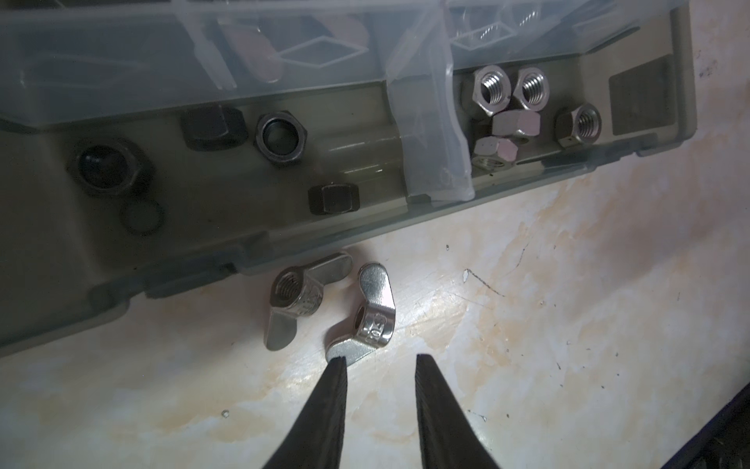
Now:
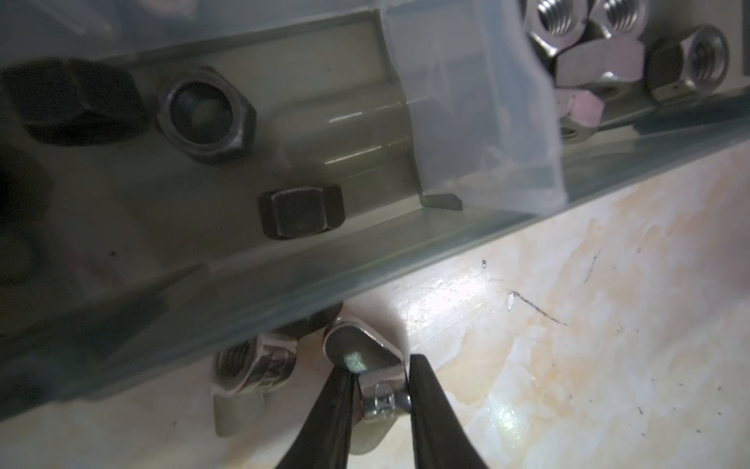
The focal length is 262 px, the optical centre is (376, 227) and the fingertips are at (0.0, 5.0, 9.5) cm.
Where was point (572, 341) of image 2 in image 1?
[508, 309]
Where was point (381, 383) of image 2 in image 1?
[379, 315]
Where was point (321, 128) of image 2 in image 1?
[342, 150]
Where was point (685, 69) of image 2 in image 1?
[574, 129]
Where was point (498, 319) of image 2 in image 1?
[456, 287]
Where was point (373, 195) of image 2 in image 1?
[376, 195]
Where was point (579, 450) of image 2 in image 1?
[514, 393]
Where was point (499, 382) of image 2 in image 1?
[457, 334]
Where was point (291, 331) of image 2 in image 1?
[321, 279]
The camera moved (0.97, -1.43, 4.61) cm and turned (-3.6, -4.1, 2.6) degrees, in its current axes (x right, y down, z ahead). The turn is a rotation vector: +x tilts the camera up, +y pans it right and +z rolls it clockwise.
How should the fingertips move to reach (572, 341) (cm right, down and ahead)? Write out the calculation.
In image 1: (508, 309)
Lens distortion: small
With the camera's turn undone = (508, 309) rotated by (3.6, 4.1, -2.6) degrees = (533, 288)
Disparity in y = 288 − 341 = -53 px
Pixels from centre = 288 − 227 = 61 px
Depth = (focal length × move down − pixels from centre × move ahead) / disparity = (262 × (-1.43) − 61 × 4.61) / (-53) = (-374.66 − 281.21) / (-53) = -655.87 / (-53) = 12.4 cm
Right of the camera ≈ 9.3 cm
Down from the camera ≈ 5.1 cm
From the fingertips = (right, down, depth) − fingertips = (9.3, 5.1, 12.4) − (0.0, 5.0, 9.5) = (9.3, 0.1, 2.9) cm
Would closing now pinch that exact spot? no
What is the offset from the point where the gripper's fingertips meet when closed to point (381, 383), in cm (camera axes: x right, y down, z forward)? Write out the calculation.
In image 1: (379, 315)
Lens distortion: small
With the camera's turn undone = (379, 315) rotated by (3.6, 4.1, -2.6) degrees = (401, 297)
Disparity in y = 297 − 383 = -86 px
Pixels from centre = 297 − 227 = 70 px
Depth = (focal length × move down − pixels from centre × move ahead) / disparity = (262 × (-1.43) − 70 × 4.61) / (-86) = (-374.66 − 322.7) / (-86) = -697.36 / (-86) = 8.1 cm
Right of the camera ≈ 0.2 cm
Down from the camera ≈ 4.5 cm
From the fingertips = (right, down, depth) − fingertips = (0.2, 4.5, 8.1) − (0.0, 5.0, 9.5) = (0.2, -0.5, -1.4) cm
Would closing now pinch that exact spot? maybe
